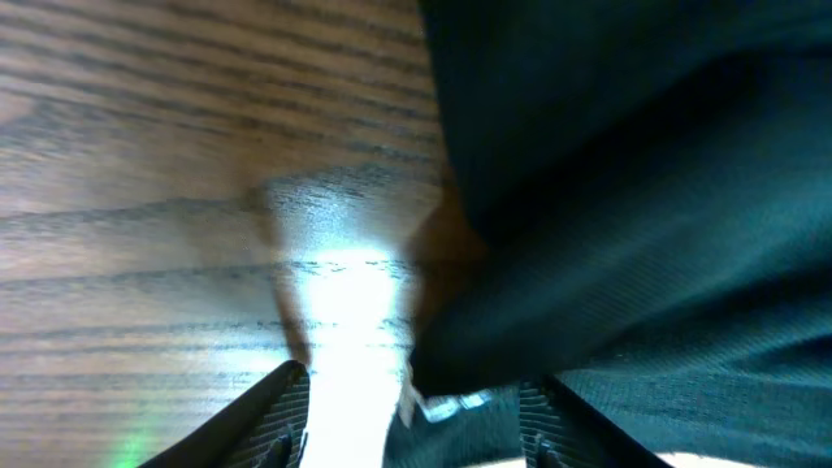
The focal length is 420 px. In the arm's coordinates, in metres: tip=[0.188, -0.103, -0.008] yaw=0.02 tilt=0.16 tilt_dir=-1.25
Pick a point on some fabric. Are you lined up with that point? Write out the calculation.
Fabric: at (637, 111)
Spot straight below the gripper: (412, 384)
Gap right in the picture ≈ 0.033 m
Gap up in the picture ≈ 0.062 m
Picture right, in the arm's axes = (cos(yaw), sin(yaw)) = (cos(0.02), sin(0.02)) = (1.000, 0.020)
Picture up, in the arm's axes = (-sin(yaw), cos(yaw)) = (-0.020, 1.000)
Move = gap right × picture right + gap up × picture up = 0.033 × (1.000, 0.020) + 0.062 × (-0.020, 1.000) = (0.032, 0.063) m
Goal = tip + move = (0.188, -0.103) + (0.032, 0.063) = (0.220, -0.040) m
Distance to move = √(0.032² + 0.063²) = 0.071 m
Lined up (within 0.02 m)? 0.071 ≥ 0.02, so no
